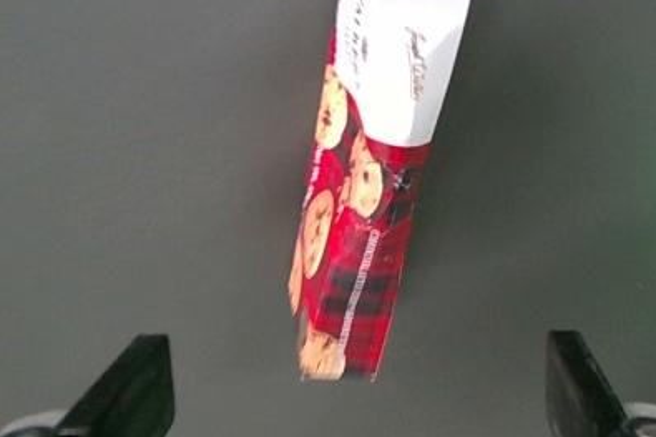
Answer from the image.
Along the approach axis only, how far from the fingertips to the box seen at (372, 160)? 16.0 cm
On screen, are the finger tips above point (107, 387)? yes
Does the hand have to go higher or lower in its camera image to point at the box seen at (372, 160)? up
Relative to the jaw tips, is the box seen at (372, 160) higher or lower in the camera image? higher
